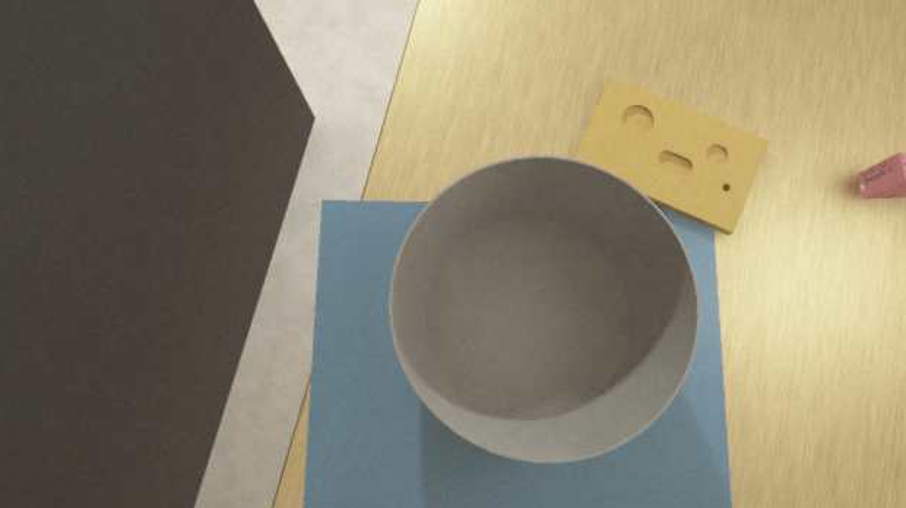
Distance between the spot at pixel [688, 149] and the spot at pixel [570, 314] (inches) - 6.7 in
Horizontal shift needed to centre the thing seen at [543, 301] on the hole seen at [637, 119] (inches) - 7.5 in
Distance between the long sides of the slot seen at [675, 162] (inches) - 0.6 in
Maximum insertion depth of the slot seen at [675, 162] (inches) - 0.2 in
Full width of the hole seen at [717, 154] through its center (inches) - 0.7 in
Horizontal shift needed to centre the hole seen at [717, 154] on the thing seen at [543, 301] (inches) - 8.2 in
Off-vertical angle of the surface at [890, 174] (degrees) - 0 degrees
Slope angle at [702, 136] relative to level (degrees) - 0 degrees
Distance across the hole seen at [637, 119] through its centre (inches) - 1.0 in
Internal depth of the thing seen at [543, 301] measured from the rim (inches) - 3.5 in
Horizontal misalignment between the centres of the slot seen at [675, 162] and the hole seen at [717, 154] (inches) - 1.4 in
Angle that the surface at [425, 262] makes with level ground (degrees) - 73 degrees
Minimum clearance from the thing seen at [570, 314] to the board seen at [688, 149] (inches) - 1.8 in
